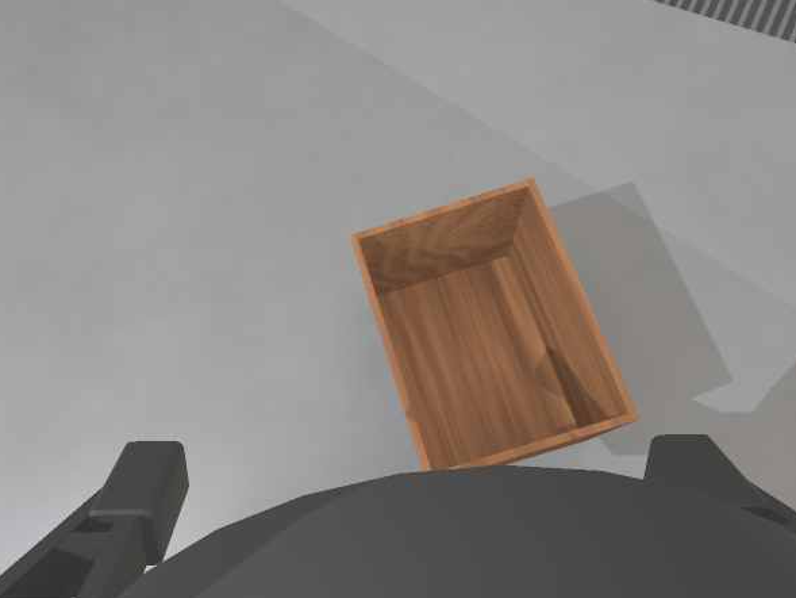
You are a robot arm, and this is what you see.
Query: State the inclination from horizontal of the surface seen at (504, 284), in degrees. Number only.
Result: 0
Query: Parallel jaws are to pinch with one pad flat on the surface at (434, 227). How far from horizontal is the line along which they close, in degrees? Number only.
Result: 0
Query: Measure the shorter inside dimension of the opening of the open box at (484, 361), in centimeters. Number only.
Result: 5.2
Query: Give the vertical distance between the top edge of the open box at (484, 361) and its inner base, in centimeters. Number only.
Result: 5.5
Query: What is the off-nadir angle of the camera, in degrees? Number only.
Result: 18
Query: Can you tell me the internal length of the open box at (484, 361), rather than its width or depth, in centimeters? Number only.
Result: 6.9
